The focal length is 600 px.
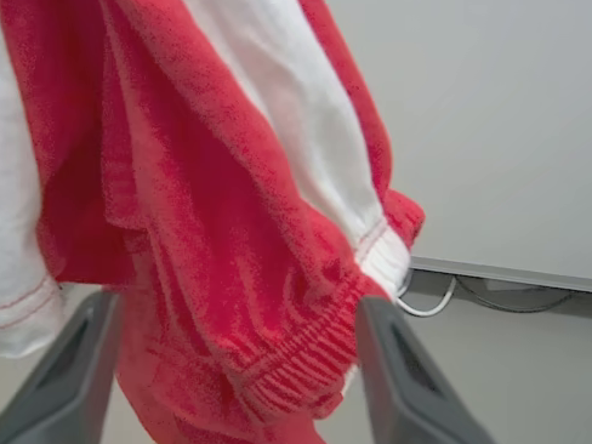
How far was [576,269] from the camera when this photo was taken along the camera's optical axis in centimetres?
77.9

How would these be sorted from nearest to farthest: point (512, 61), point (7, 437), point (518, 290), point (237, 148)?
point (7, 437)
point (237, 148)
point (512, 61)
point (518, 290)

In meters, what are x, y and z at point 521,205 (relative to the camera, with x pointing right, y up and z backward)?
(0.274, 0.019, -0.755)

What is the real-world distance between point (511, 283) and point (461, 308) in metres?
0.08

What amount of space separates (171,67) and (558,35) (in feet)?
2.07

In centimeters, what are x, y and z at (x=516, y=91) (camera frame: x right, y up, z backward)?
(23.9, 14.2, -68.4)

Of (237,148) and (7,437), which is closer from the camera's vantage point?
(7,437)

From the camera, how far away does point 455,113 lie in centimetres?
71.8

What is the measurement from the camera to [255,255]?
12.5cm

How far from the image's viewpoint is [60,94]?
127 millimetres

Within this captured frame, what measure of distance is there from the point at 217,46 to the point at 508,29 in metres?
0.61

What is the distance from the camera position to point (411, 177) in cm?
77.8

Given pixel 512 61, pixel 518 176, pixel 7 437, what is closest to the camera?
pixel 7 437

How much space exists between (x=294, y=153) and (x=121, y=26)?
0.133 feet

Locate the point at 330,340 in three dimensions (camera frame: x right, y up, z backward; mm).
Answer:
(7, -25, -124)

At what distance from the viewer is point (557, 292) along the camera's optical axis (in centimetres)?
87.9

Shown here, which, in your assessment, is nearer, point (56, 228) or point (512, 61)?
point (56, 228)

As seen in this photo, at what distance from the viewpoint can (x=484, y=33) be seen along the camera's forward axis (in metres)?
0.66

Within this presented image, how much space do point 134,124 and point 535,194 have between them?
701 mm

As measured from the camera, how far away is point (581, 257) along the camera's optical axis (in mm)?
769

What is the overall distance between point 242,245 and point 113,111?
0.04m

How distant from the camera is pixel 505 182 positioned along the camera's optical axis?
0.75m
